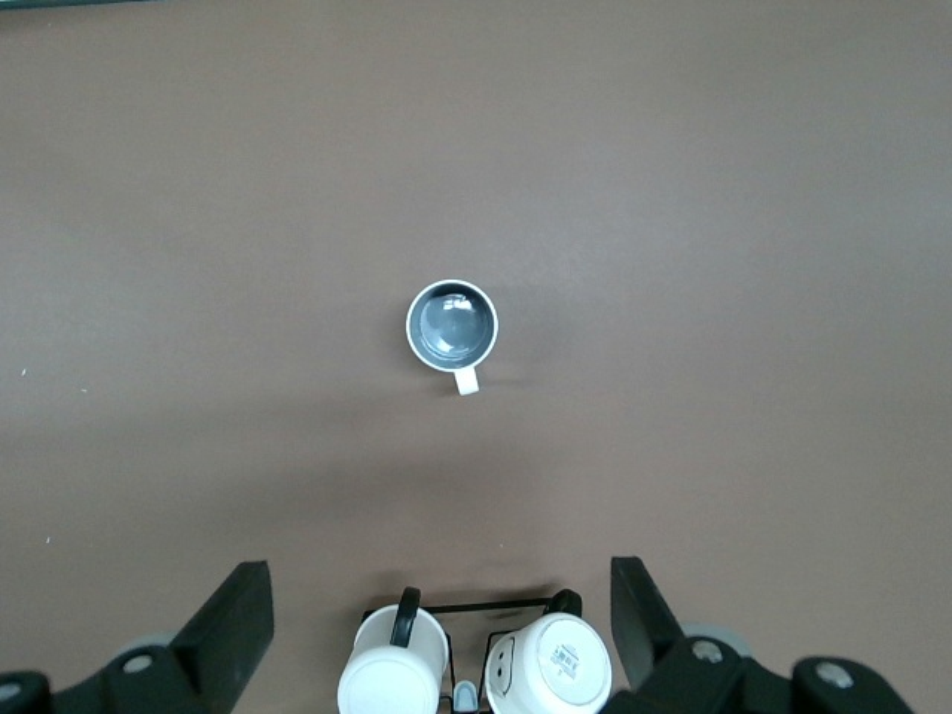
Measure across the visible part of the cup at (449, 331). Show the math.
True size ≈ 9.0 cm
Endpoints: (436, 370), (467, 283)
Size in pixels = √((467 - 436)² + (370 - 283)²) = 92 px
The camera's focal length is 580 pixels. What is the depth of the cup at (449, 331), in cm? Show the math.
Distance from the camera = focal length · true size / size in pixels = 580 · 9.0 / 92 = 56.7 cm
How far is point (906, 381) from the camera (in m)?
0.618
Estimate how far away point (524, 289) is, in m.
0.607
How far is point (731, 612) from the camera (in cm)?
63.8
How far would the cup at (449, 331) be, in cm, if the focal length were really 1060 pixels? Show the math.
Distance from the camera = focal length · true size / size in pixels = 1060 · 9.0 / 92 = 103.7 cm
